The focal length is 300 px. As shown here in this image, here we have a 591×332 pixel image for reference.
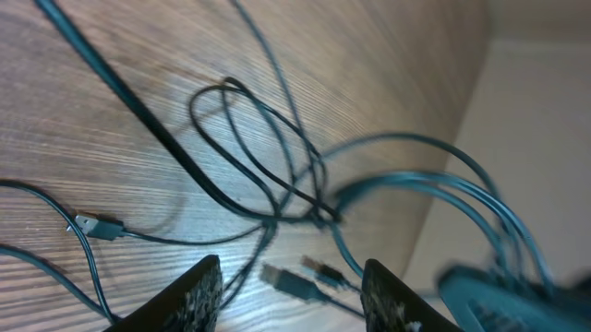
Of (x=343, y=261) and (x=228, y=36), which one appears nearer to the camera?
(x=228, y=36)

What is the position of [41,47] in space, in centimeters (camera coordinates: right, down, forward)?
(-12.9, -6.1, 15.0)

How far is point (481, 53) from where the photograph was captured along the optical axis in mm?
711

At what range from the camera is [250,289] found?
1.099ft

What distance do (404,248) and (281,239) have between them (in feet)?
1.57

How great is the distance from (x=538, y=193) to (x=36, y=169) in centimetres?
83.3

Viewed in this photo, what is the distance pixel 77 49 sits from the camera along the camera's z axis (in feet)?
0.53

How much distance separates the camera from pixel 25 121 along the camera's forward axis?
0.15 m

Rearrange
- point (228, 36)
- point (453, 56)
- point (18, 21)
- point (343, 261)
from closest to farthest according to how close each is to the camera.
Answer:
point (18, 21)
point (228, 36)
point (343, 261)
point (453, 56)

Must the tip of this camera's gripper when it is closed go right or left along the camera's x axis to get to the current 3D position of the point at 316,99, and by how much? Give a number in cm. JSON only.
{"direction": "right", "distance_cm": 2.2}

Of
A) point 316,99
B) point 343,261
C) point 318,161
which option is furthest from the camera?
point 343,261

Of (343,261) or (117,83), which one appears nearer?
(117,83)

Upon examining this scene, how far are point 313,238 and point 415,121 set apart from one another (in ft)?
0.96

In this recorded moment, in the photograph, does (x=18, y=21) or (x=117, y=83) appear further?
(x=117, y=83)

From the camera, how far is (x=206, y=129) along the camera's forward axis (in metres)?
0.23

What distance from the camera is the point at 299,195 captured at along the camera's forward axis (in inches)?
13.78

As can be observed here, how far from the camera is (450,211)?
754 mm

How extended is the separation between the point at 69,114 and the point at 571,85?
88.0cm

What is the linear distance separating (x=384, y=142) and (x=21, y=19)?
0.42 m

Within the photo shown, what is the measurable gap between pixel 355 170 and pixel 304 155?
4.73 inches

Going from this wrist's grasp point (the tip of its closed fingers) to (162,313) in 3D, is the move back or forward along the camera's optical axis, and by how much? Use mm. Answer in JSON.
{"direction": "back", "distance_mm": 36}

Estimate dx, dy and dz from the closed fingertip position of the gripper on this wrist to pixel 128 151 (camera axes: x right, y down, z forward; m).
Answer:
(-0.109, -0.044, 0.101)

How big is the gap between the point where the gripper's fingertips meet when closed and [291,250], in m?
0.28

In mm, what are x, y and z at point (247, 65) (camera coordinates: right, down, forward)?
(-39, -83, 244)

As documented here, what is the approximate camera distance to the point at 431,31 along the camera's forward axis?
0.48 m

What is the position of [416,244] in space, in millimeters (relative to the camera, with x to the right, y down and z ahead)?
(320, 207, 791)

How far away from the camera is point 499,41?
723 millimetres
